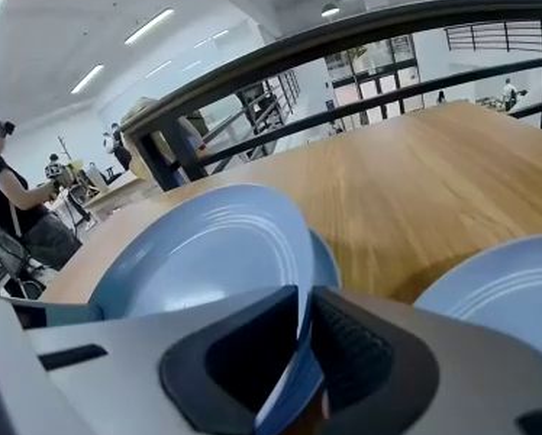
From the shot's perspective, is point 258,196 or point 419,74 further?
point 419,74

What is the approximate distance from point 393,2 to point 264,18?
3.508 metres

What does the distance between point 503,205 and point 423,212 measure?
0.088 m

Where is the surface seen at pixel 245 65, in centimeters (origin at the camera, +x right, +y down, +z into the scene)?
(-7.8, -38.8, 48.7)

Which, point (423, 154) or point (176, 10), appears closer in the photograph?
point (423, 154)

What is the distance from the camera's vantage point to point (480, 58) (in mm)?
2911

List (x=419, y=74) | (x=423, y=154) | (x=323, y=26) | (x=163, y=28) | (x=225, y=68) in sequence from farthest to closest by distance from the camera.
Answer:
1. (x=419, y=74)
2. (x=163, y=28)
3. (x=225, y=68)
4. (x=323, y=26)
5. (x=423, y=154)

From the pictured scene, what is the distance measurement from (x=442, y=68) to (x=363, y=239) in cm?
697.6

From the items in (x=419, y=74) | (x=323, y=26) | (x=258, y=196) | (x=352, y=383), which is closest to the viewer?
(x=352, y=383)

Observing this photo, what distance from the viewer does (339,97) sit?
536.8 centimetres

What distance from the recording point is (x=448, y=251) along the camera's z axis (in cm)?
15.8

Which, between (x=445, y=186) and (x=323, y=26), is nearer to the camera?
(x=445, y=186)

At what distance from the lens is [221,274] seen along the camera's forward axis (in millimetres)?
193

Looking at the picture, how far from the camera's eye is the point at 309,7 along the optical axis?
3.838m

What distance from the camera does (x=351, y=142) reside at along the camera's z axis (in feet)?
1.344

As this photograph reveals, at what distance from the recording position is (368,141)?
1.260 feet

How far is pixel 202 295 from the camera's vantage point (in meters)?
0.192

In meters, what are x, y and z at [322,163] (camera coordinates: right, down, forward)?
(0.095, -0.101, 0.390)

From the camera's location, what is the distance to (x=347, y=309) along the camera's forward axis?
0.084 metres

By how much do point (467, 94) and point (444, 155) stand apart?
19.677 ft

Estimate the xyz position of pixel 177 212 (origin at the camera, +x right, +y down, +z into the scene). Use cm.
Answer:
(-10.1, -0.4, 23.4)

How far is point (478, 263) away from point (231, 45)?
17.251 feet

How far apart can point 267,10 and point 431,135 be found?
539.2 centimetres
